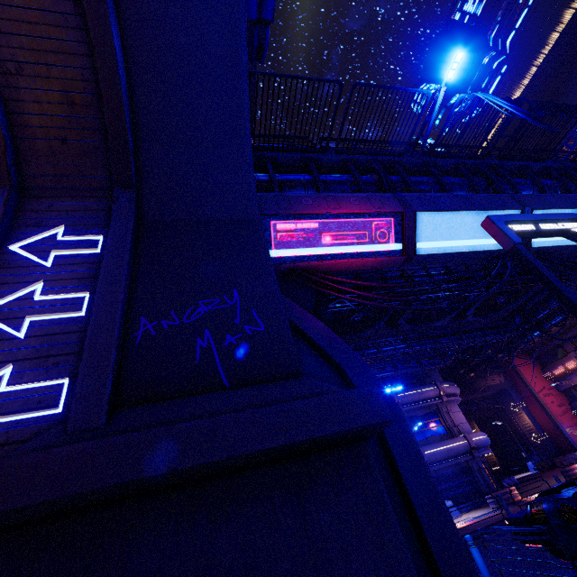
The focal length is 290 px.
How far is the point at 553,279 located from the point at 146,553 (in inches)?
299

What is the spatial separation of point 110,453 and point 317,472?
2.15 meters

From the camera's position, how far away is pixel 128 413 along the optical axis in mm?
3578

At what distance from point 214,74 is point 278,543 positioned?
27.1ft

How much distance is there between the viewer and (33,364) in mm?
3852

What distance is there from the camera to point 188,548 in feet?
8.77

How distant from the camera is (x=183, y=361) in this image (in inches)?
167

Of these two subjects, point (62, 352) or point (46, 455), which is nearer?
point (46, 455)

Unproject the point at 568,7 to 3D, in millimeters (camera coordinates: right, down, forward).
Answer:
(76715, -76962, 79062)

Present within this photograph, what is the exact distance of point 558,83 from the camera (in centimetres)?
7700

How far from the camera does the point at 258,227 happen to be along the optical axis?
6.48 meters

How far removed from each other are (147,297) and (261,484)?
3.36 m

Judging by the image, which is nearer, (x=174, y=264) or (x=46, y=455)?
(x=46, y=455)

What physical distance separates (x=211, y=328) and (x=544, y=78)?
11943 cm

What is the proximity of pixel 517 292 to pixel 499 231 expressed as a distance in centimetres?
1948

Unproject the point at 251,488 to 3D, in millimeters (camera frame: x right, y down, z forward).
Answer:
(-384, 2102, 3037)

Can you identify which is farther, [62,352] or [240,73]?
[240,73]

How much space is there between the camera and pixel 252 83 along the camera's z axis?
56.6 m

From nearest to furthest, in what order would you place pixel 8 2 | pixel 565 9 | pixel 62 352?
1. pixel 62 352
2. pixel 8 2
3. pixel 565 9

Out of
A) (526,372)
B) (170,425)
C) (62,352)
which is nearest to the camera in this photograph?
(170,425)

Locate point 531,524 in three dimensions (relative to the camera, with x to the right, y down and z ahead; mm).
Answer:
(7507, 7284, 8914)

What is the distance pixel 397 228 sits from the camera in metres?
9.11

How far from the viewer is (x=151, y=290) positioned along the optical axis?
496cm
